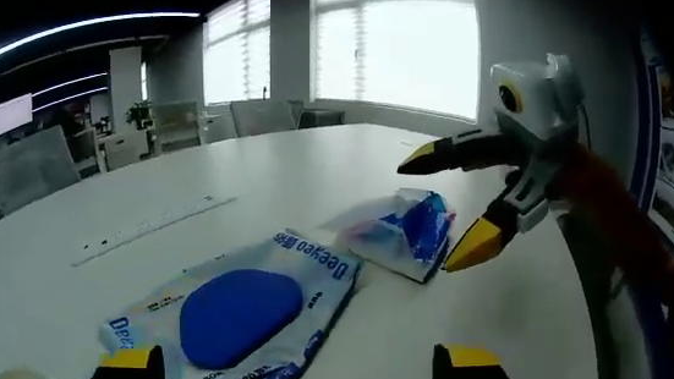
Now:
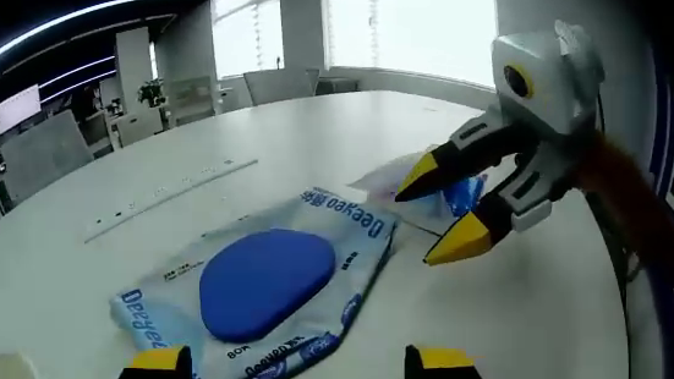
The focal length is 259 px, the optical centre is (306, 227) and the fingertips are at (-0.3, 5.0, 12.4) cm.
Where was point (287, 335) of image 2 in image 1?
[256, 364]
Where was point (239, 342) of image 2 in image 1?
[213, 369]
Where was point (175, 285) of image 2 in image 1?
[158, 315]
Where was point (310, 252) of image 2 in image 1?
[279, 291]
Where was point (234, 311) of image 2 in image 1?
[210, 341]
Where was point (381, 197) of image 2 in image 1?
[348, 239]
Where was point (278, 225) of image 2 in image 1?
[251, 265]
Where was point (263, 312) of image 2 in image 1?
[236, 343]
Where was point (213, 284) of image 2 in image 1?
[192, 316]
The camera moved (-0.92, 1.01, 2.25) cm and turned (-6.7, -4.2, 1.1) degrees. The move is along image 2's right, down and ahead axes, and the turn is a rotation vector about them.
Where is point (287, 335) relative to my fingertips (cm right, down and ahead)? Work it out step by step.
In image 1: (256, 364)
Lens distortion: too large to triangulate
Depth ≈ 14.5 cm
Right of the camera ≈ -1.1 cm
Down from the camera ≈ 6.5 cm
Offset = (right, down, depth) − fingertips = (-1.1, 6.5, 14.5) − (-0.3, 5.0, 12.4) = (-0.8, 1.5, 2.1) cm
Is that point where the fingertips would close? no
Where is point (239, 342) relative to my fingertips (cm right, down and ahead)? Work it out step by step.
In image 1: (213, 369)
Lens distortion: too large to triangulate
Depth ≈ 13.7 cm
Right of the camera ≈ -3.9 cm
Down from the camera ≈ 6.7 cm
Offset = (right, down, depth) − fingertips = (-3.9, 6.7, 13.7) − (-0.3, 5.0, 12.4) = (-3.6, 1.7, 1.3) cm
Is that point where the fingertips would close? maybe
